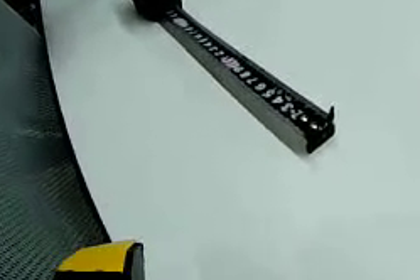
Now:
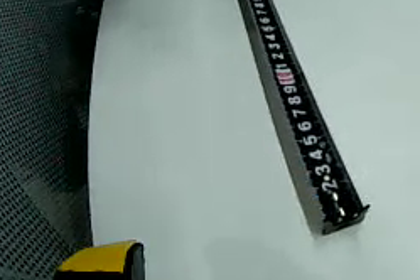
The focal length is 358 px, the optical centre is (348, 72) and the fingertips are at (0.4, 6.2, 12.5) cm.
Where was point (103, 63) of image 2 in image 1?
[71, 109]
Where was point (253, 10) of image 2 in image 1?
[187, 34]
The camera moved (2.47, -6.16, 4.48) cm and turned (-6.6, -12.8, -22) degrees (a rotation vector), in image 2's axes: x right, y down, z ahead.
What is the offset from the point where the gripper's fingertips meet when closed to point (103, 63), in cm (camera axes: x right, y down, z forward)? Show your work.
Same point in image 1: (71, 109)
Lens distortion: too large to triangulate
Depth by eye ≈ 22.6 cm
Right of the camera ≈ -18.6 cm
Down from the camera ≈ -0.7 cm
From the fingertips = (right, down, depth) - fingertips = (-18.6, -0.7, 22.6) - (0.4, 6.2, 12.5) = (-19.0, -6.9, 10.1) cm
Would the fingertips close on that exact spot? no
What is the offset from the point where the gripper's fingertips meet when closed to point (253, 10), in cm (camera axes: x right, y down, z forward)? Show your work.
Same point in image 1: (187, 34)
Lens distortion: too large to triangulate
Depth by eye ≈ 26.6 cm
Right of the camera ≈ -7.3 cm
Down from the camera ≈ -4.7 cm
From the fingertips = (right, down, depth) - fingertips = (-7.3, -4.7, 26.6) - (0.4, 6.2, 12.5) = (-7.7, -10.9, 14.1) cm
Would the fingertips close on that exact spot? no
